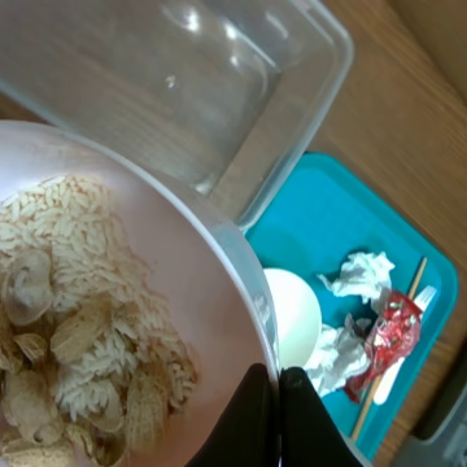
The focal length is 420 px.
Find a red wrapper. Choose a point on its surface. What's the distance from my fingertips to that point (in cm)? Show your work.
Where the fingertips would meet: pixel (272, 384), depth: about 9.5 cm
Red wrapper: pixel (392, 339), depth: about 44.9 cm
Ahead = object depth - fingertip depth = 44.9 - 9.5 = 35.4 cm
Right of the fingertips: about 12.5 cm
Down from the fingertips: about 7.8 cm
Distance = sqrt(ahead^2 + right^2 + down^2) = sqrt(35.4^2 + 12.5^2 + 7.8^2) = 38.3 cm
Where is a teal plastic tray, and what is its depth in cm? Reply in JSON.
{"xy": [328, 219], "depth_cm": 45.7}
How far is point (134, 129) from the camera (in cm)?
36.2
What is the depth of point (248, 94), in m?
0.402
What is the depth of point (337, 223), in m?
0.462
